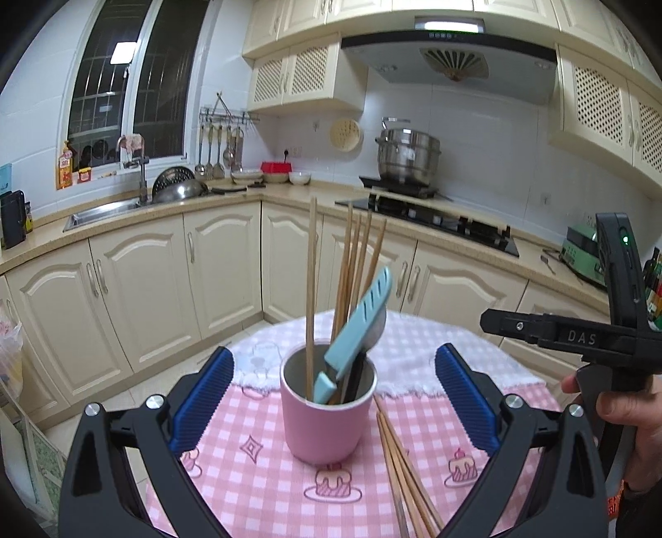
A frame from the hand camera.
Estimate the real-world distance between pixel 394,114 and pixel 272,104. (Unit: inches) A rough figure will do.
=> 30
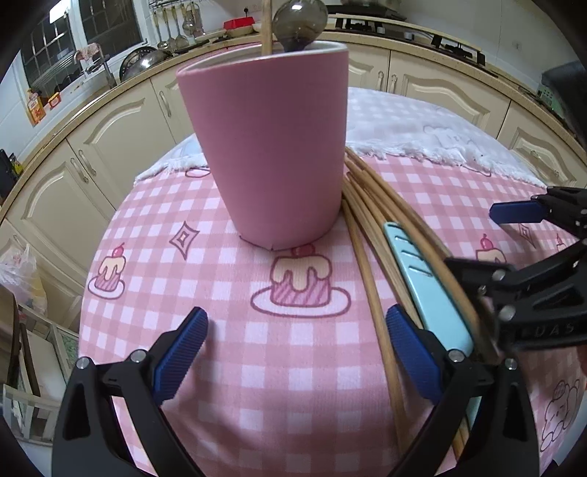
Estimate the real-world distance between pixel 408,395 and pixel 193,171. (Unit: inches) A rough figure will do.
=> 10
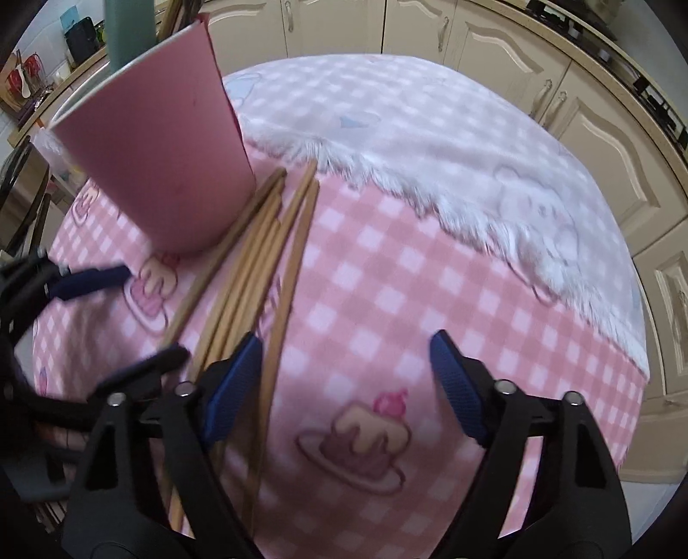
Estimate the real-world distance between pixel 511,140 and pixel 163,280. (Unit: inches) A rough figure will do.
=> 11
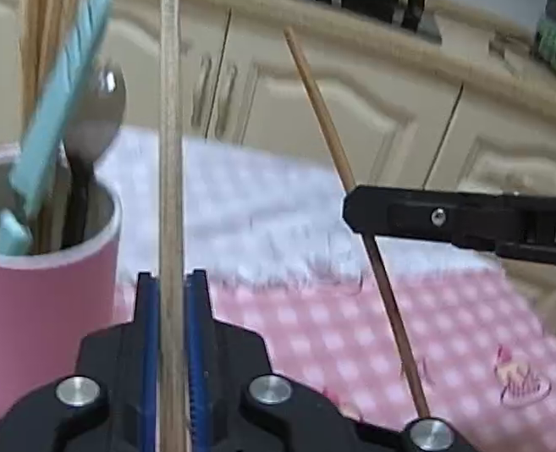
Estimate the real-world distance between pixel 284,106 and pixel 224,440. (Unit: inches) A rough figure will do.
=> 33
